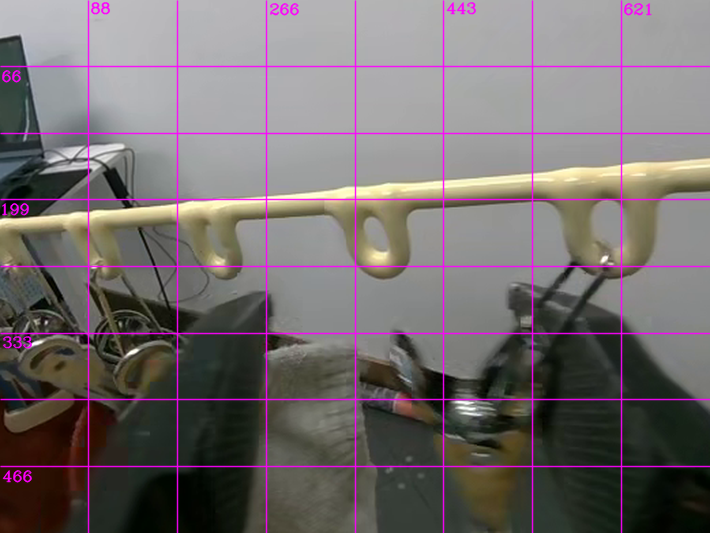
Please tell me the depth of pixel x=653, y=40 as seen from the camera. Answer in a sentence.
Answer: I'd estimate 0.602 metres.
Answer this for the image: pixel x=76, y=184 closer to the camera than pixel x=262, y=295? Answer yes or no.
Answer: No
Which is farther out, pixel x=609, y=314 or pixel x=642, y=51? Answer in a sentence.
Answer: It's pixel x=642, y=51.
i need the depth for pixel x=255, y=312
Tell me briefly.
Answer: Close to 0.094 metres.
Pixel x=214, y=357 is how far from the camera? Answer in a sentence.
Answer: It's about 0.076 metres away.
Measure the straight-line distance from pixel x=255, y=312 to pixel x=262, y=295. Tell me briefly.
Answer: Roughly 0.006 metres in a straight line.
